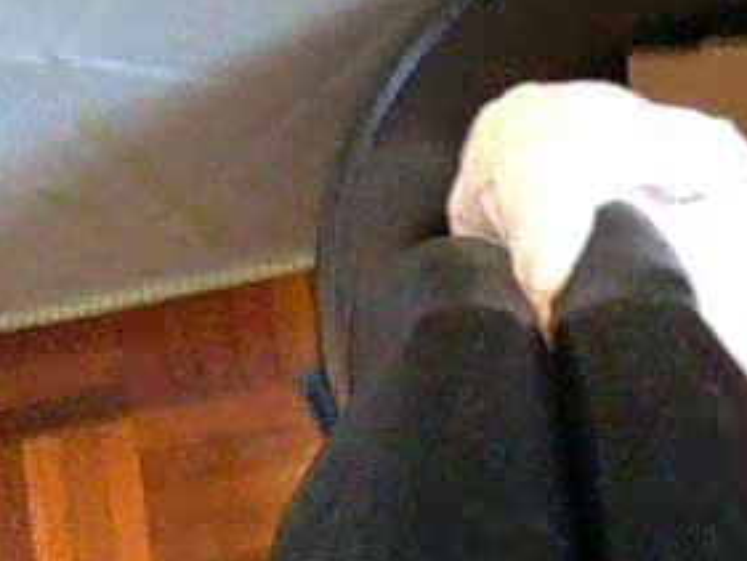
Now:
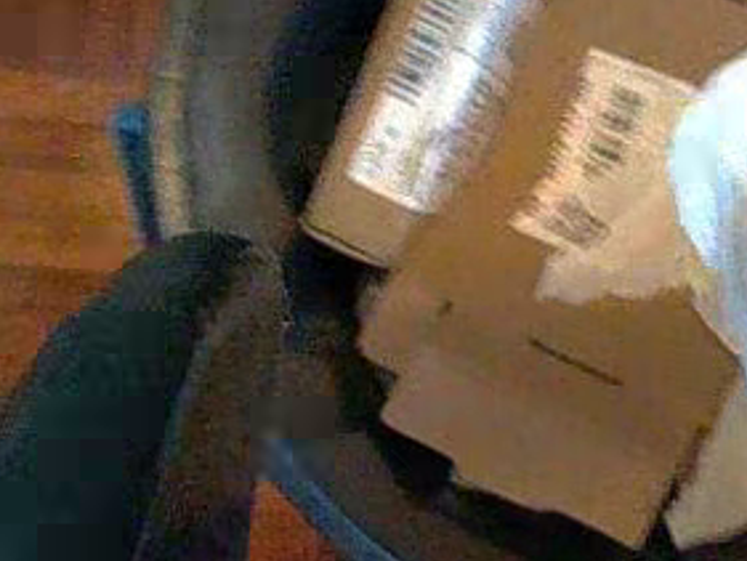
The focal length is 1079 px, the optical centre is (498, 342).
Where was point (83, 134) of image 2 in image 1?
[251, 438]
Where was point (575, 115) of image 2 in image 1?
hidden
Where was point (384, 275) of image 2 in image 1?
hidden
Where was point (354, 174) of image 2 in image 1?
hidden
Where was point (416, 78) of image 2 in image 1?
hidden
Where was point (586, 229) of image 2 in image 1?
hidden
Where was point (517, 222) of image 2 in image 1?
hidden
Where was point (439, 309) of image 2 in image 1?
hidden
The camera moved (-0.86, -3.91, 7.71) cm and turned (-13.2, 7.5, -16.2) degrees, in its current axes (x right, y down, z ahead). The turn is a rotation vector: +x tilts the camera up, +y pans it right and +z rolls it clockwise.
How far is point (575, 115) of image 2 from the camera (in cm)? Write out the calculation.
Match in image 1: hidden, so can't triangulate
Depth: about 37.4 cm
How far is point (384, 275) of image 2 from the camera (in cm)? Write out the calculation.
Match in image 1: hidden, so can't triangulate
Depth: about 38.5 cm
